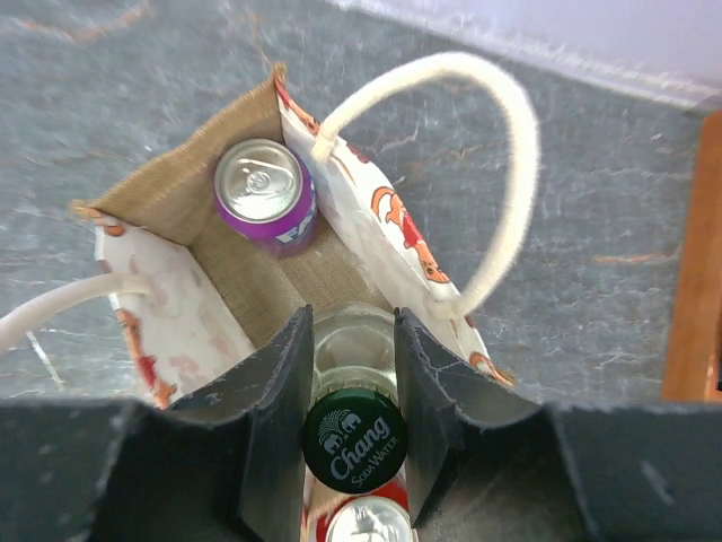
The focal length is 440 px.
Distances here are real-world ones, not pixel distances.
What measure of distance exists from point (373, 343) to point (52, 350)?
1.120ft

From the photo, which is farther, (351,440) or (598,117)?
(598,117)

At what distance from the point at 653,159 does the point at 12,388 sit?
605mm

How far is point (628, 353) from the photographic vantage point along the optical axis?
0.39 metres

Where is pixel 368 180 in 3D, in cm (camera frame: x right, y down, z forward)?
(0.4, -5.3, 25.2)

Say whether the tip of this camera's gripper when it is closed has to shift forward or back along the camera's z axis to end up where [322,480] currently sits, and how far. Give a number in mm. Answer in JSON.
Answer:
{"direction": "back", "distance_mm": 45}

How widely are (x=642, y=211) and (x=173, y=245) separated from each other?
41.3cm

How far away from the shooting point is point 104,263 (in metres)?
0.23

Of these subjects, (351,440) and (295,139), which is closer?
(351,440)

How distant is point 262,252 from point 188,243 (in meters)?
0.06

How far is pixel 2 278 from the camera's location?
1.214ft

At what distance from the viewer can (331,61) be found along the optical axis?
0.41 meters

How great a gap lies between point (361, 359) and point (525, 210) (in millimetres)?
82

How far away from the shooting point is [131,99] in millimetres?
395

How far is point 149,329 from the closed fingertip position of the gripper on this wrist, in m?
0.15

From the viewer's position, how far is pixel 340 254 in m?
0.38

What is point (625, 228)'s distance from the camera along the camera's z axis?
406 millimetres

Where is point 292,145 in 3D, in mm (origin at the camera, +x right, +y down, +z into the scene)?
(-47, -87, 301)

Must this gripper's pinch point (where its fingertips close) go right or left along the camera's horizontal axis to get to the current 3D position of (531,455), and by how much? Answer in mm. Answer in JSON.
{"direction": "right", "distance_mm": 18}

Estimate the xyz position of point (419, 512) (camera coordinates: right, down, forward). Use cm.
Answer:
(1.2, 4.9, 9.0)

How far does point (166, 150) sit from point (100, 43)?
12.1 centimetres

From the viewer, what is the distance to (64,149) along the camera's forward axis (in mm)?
386

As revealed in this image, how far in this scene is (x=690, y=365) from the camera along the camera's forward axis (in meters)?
0.36

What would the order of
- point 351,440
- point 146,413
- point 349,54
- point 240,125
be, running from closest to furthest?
point 146,413 → point 351,440 → point 240,125 → point 349,54

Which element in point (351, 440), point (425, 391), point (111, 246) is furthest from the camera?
point (111, 246)

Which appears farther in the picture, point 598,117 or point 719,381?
point 598,117

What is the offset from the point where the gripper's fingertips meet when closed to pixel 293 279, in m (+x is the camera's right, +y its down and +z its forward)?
(-0.056, -0.011, 0.231)
